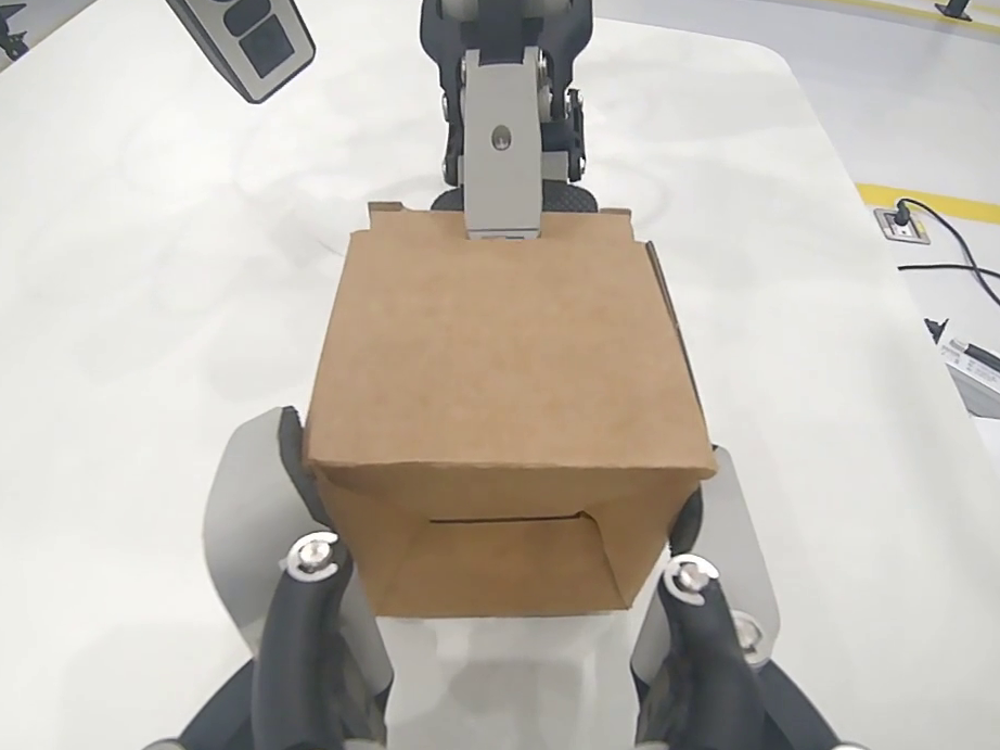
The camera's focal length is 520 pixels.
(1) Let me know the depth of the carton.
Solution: 0.115 m.
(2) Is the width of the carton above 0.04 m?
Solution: Yep.
